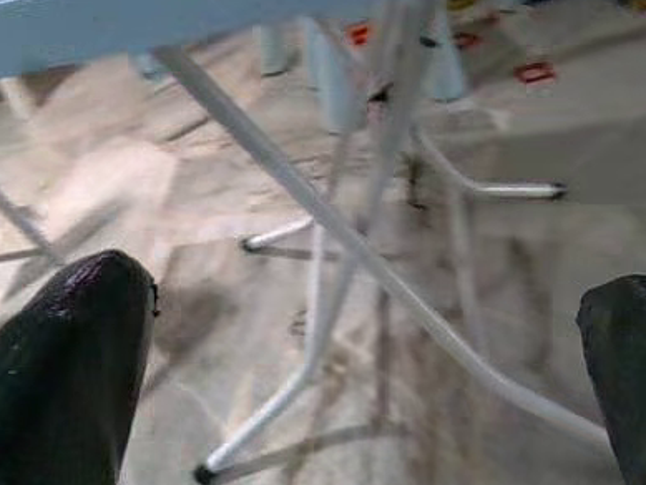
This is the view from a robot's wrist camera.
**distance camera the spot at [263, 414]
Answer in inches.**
Estimated at 36.8 inches.

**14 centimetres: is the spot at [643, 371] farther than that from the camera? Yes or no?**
No

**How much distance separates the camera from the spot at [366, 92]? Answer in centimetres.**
Depth: 95.1 centimetres.

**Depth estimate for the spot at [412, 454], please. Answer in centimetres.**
Maybe 92.8 centimetres.

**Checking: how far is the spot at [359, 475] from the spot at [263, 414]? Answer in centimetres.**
Close to 15.9 centimetres.

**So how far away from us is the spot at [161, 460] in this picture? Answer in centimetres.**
Depth: 101.9 centimetres.

